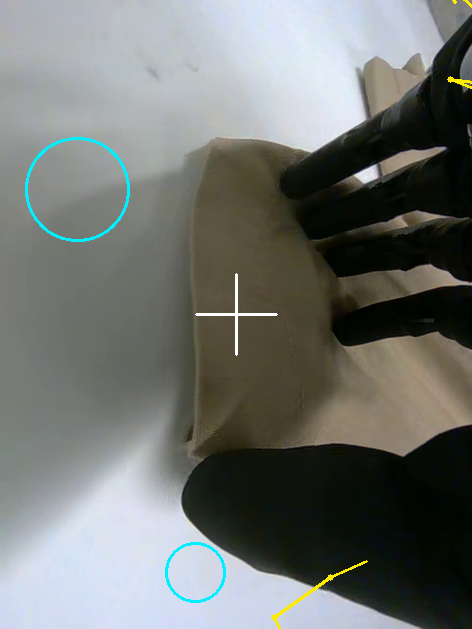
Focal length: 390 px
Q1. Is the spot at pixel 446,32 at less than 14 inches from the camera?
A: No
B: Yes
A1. A

